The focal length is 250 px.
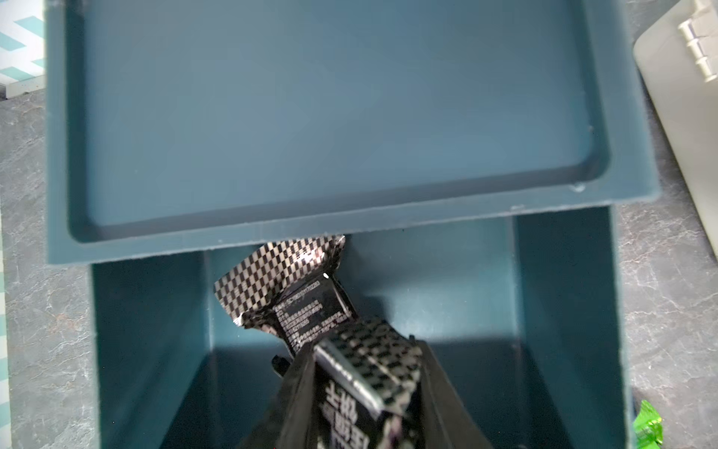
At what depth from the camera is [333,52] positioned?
3.16 inches

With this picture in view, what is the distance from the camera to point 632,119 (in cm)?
6.8

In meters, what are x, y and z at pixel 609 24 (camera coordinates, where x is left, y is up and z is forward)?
(-0.069, 0.051, 0.070)

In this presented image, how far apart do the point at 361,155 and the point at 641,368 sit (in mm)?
380

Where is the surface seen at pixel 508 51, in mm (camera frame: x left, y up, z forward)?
(-43, 46, 74)

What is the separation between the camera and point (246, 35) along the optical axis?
8.4cm

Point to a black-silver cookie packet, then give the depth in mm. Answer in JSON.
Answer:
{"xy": [373, 362], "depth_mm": 74}

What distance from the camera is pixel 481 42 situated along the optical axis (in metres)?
0.075

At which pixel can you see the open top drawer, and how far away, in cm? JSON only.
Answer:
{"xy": [562, 312], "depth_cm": 10.4}

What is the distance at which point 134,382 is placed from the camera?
0.106m

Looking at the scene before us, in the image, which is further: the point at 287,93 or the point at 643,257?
the point at 643,257

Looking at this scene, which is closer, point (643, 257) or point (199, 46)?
point (199, 46)

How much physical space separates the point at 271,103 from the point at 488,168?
0.070 meters

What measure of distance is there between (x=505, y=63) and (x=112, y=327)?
16.6 centimetres

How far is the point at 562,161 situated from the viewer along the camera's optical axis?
7.0 centimetres

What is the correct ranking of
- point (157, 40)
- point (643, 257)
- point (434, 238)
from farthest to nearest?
point (643, 257) > point (434, 238) > point (157, 40)

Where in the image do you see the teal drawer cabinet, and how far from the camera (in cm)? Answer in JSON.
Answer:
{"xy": [311, 97], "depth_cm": 8.0}

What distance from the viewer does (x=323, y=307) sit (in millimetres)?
126

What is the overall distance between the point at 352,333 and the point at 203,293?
0.364 ft

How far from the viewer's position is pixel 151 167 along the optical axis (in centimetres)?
8.4
